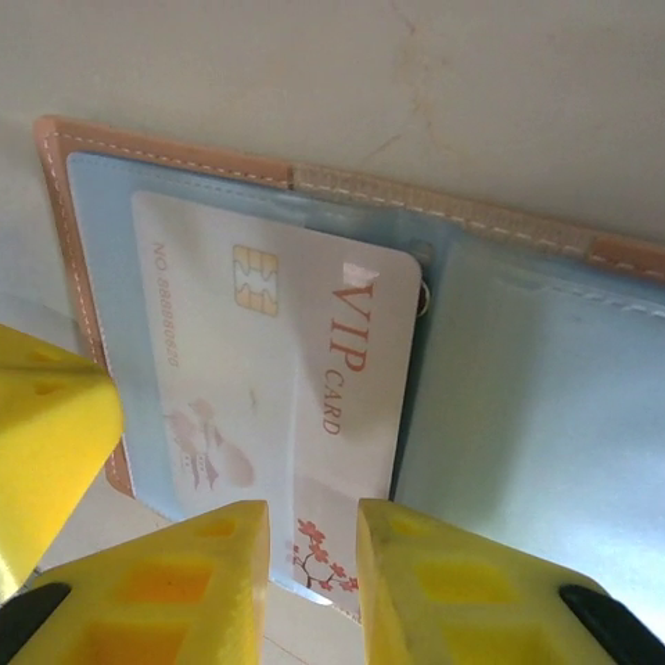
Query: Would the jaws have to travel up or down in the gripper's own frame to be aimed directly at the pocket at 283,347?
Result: up
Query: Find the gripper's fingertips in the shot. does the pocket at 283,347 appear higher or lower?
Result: higher
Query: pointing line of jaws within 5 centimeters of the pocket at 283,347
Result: yes
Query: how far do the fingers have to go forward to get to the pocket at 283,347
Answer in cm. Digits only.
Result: 2.1
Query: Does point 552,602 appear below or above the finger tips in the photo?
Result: below
